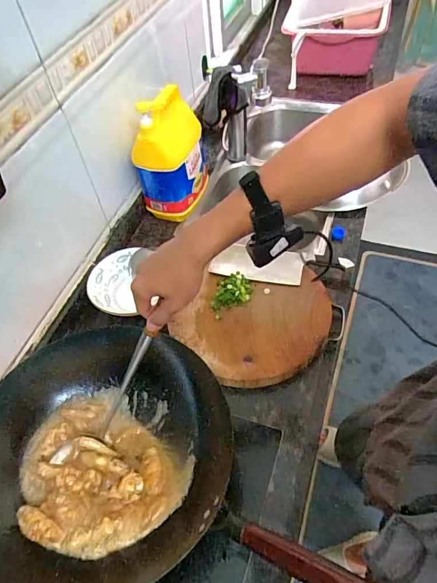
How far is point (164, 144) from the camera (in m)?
0.941
